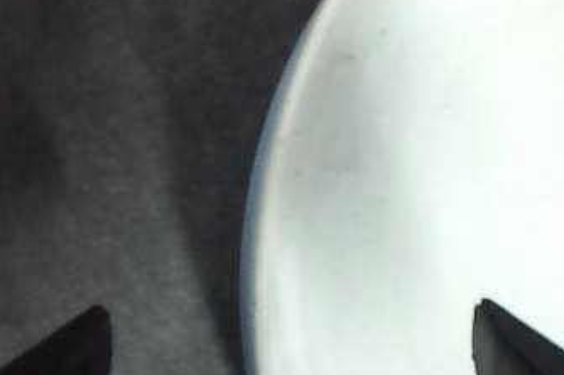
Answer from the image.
TCP lateral offset to the white plate at (x=553, y=159) - Right 63 mm.
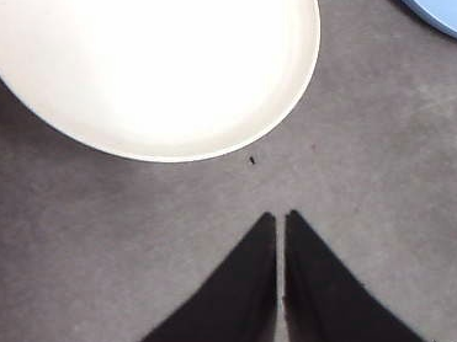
TCP lateral offset to the white plate at (x=143, y=5) - Left 87 mm.
